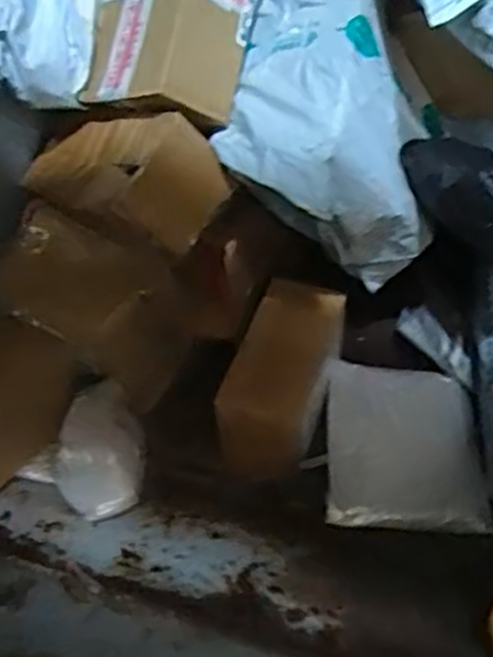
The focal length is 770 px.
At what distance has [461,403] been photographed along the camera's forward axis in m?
0.730

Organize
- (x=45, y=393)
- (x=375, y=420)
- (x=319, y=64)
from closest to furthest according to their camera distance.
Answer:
(x=319, y=64) → (x=45, y=393) → (x=375, y=420)

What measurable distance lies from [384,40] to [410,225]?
5.91 inches

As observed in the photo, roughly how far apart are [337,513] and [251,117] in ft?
1.090

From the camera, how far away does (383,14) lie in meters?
0.583

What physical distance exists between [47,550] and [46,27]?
1.286ft

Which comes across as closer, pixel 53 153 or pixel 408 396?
pixel 53 153

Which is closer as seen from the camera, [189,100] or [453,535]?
[189,100]

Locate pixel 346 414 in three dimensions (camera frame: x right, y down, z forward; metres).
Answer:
(0.095, 0.081, 0.727)

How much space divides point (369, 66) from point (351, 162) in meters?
0.077

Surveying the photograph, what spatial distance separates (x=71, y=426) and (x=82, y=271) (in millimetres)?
137

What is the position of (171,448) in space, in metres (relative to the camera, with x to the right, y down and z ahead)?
(-0.070, 0.113, 0.742)

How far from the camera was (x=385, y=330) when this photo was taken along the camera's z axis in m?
0.814

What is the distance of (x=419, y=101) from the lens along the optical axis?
652 millimetres

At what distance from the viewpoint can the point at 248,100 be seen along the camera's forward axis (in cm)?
60.3

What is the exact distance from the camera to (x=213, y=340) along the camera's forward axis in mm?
784

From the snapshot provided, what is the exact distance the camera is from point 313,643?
523 millimetres

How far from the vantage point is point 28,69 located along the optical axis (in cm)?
60.6

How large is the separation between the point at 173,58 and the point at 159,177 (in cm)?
8.4

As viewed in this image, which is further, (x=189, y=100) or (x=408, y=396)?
(x=408, y=396)

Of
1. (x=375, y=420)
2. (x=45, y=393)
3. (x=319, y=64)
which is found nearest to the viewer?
(x=319, y=64)

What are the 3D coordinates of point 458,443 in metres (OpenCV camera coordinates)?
(0.195, 0.105, 0.703)

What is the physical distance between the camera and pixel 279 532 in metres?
0.631
